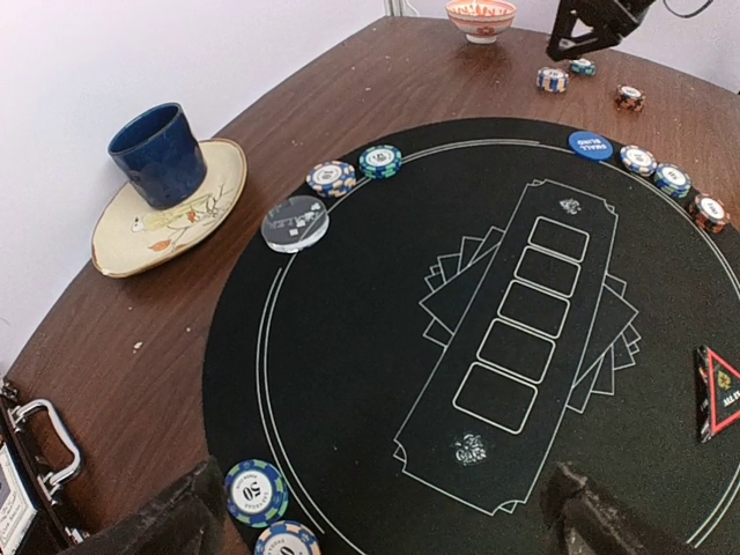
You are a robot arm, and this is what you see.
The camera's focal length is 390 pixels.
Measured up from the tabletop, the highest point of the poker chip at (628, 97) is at 2 cm.
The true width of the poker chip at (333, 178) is 5 cm.
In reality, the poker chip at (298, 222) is 6 cm wide.
